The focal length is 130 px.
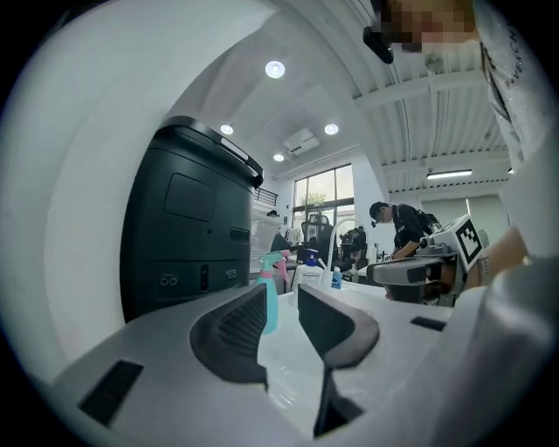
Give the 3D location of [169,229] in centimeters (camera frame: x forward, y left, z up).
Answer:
(30.4, 31.1, -2.1)

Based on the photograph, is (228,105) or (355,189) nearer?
(228,105)

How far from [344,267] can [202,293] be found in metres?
1.578

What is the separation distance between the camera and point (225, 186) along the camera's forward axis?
1.539ft

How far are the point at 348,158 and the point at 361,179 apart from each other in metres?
1.178

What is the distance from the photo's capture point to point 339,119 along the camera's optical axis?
354.1 centimetres

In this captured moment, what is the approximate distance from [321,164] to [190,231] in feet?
21.219

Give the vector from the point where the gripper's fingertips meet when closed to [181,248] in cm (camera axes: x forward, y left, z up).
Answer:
(21.8, 30.0, -2.5)

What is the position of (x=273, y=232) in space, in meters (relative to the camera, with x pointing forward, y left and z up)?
(1.184, 0.068, -0.100)

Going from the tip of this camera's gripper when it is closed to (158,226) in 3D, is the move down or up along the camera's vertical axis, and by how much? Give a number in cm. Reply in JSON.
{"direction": "up", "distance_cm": 4.0}

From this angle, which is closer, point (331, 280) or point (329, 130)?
point (331, 280)

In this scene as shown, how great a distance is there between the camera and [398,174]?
8.419 feet

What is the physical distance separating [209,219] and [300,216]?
6304 millimetres

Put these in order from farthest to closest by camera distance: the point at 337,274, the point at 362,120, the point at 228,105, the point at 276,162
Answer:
the point at 276,162
the point at 228,105
the point at 362,120
the point at 337,274

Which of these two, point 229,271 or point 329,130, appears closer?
point 229,271

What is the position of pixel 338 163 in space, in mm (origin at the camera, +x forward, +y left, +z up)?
(5235, -2501, 2546)

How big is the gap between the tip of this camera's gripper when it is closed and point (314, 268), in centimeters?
33.8

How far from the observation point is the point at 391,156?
7.228ft

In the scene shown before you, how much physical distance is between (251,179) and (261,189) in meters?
6.172

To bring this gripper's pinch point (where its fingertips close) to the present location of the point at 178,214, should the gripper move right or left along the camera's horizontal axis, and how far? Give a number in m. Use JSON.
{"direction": "left", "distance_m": 0.306}

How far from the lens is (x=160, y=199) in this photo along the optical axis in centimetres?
28.4

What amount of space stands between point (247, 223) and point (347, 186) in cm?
552.2

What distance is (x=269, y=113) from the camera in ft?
12.063

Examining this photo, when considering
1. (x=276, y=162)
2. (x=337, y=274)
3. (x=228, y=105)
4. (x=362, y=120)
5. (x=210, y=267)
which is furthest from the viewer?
(x=276, y=162)

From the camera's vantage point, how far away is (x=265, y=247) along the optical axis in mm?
1200

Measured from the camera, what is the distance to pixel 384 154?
87.36 inches

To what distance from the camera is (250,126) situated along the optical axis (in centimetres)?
425.6
